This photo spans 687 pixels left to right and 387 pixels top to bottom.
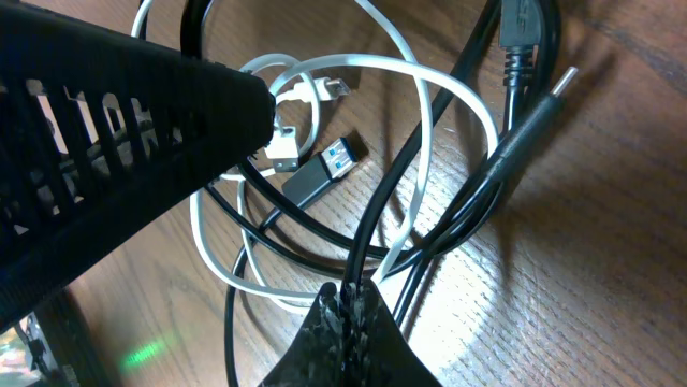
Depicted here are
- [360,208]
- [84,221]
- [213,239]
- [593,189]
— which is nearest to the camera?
[84,221]

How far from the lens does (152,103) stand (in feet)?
0.209

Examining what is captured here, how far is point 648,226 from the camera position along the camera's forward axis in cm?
9.0

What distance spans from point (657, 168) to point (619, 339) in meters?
0.048

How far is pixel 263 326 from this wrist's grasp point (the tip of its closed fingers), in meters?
0.103

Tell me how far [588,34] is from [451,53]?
37mm

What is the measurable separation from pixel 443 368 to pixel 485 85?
0.328 feet

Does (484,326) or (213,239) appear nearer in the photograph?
(484,326)

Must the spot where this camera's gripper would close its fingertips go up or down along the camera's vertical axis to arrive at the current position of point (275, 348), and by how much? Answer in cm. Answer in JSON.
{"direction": "down", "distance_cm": 4.6}

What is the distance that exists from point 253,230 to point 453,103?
104mm

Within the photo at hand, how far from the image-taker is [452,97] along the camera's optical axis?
11.1 cm

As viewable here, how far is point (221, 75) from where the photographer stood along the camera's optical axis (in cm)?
7.3

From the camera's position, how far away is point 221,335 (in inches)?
8.13

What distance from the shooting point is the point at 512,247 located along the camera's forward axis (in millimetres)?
109

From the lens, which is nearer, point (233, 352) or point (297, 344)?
point (297, 344)

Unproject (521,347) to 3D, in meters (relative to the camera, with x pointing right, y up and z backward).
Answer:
(0.058, -0.050, -0.111)

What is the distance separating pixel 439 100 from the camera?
112 millimetres

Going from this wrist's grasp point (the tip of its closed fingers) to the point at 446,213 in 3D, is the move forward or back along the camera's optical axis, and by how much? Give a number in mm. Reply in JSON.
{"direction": "forward", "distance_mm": 20}

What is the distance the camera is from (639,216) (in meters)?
0.091

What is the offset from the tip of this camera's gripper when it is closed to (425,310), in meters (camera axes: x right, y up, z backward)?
(0.032, -0.009, -0.034)

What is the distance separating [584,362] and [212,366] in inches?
7.86

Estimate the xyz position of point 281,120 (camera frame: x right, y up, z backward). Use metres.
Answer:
(-0.027, 0.032, -0.159)

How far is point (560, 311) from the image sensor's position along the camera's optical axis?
0.104 m

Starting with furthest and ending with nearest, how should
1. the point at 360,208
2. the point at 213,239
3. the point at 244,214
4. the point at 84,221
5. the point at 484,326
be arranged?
1. the point at 213,239
2. the point at 244,214
3. the point at 360,208
4. the point at 484,326
5. the point at 84,221

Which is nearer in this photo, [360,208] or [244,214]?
[360,208]

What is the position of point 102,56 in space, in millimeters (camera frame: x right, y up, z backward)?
(-39, 22, -56)

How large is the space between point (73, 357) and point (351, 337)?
376 millimetres
